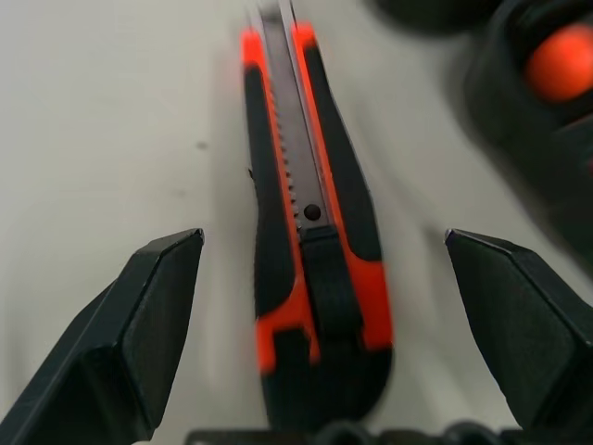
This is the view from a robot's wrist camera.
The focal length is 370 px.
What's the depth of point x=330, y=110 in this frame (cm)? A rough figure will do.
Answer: 12 centimeters
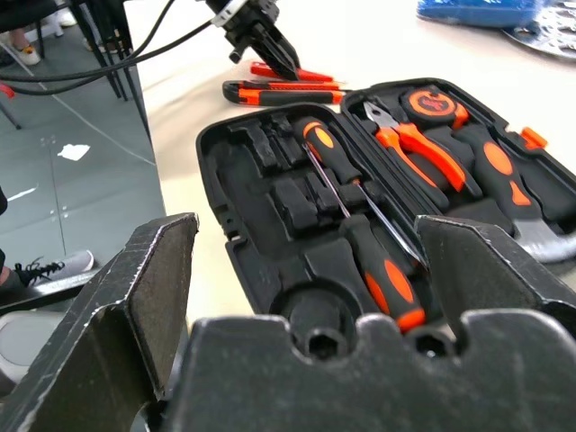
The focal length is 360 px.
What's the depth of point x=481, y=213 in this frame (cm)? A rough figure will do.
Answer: 28 centimeters
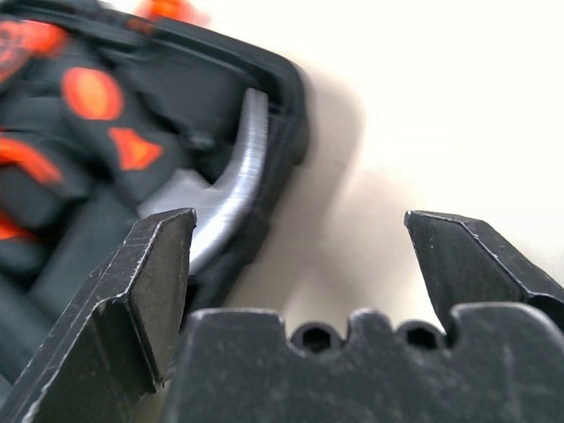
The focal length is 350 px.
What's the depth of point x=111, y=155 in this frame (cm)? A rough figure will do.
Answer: 15 centimeters
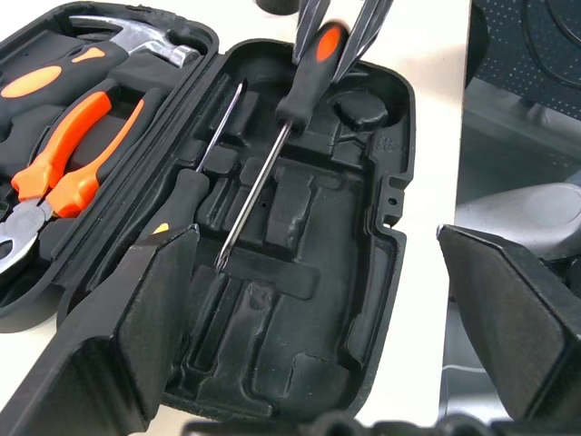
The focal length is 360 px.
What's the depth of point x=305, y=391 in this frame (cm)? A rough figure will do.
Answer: 16 centimeters
